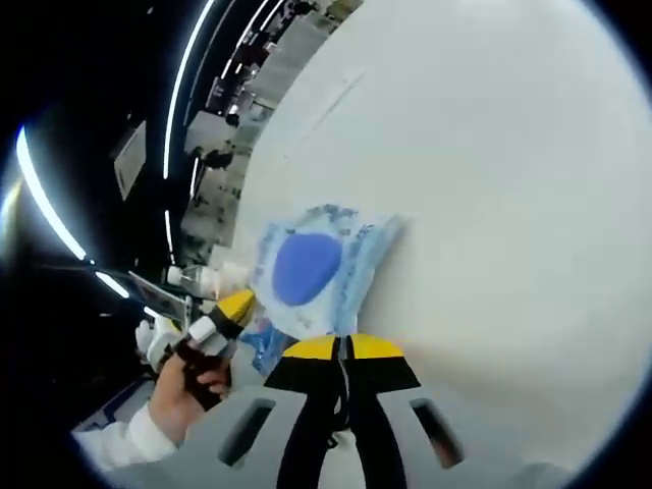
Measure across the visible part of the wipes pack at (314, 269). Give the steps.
Real size ≈ 12.6 cm
Opposite edges: (287, 333), (341, 206)
Apparent size = √((341 − 287)² + (333 − 206)²) = 138 px
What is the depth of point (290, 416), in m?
0.047
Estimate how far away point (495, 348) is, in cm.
7.6
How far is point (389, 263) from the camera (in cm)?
15.0
